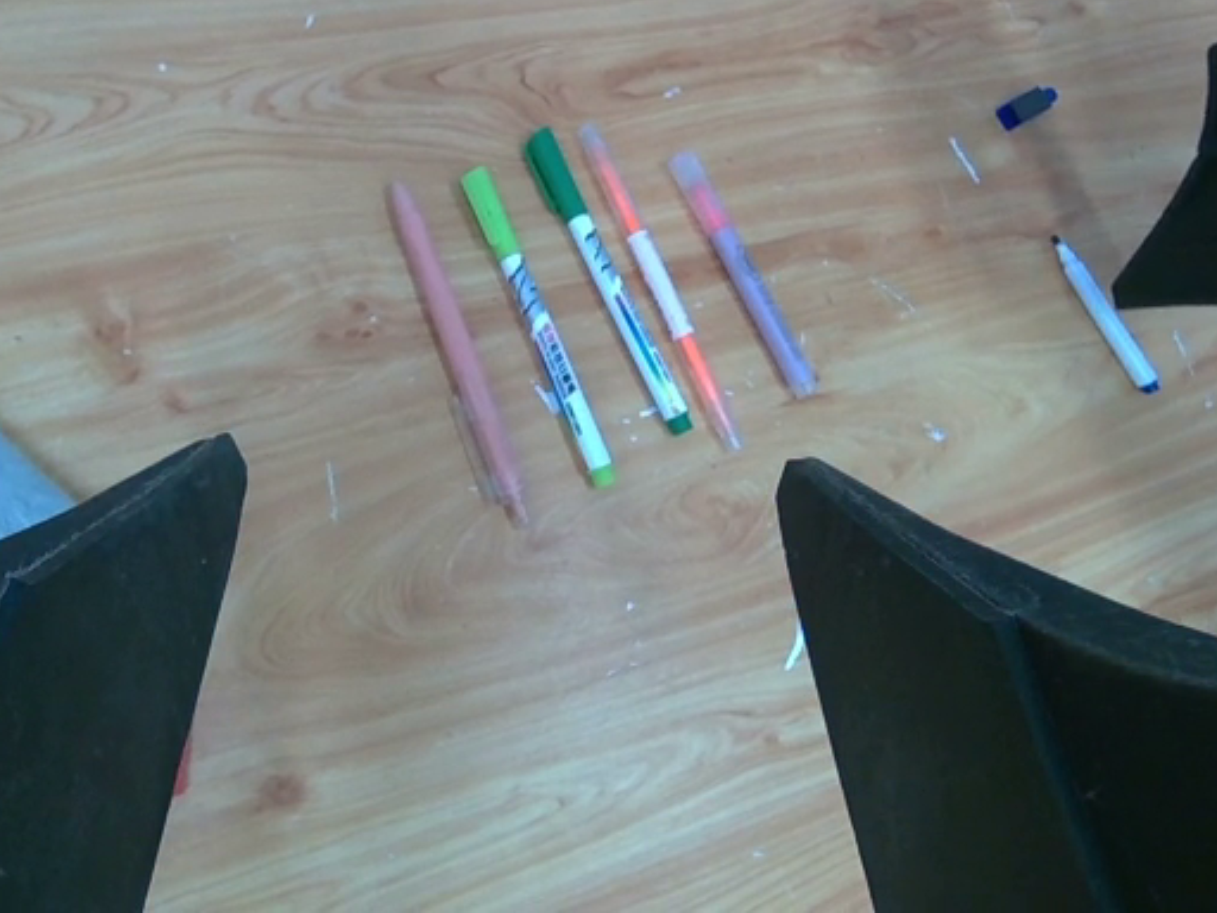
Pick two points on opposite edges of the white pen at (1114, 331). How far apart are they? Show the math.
Real span ≈ 8.6 cm
Edge pixels: (1053, 237), (1153, 390)
Apparent span = sqrt((1153 - 1053)^2 + (390 - 237)^2) = 183 px
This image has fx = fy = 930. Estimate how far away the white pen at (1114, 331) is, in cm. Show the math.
Distance from the camera = focal length * real span / apparent span = 930 * 8.6 / 183 = 43.7 cm
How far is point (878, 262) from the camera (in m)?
0.432
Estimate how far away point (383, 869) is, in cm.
31.8
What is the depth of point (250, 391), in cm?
35.0
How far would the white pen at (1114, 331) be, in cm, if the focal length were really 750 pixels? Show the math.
Distance from the camera = focal length * real span / apparent span = 750 * 8.6 / 183 = 35.2 cm
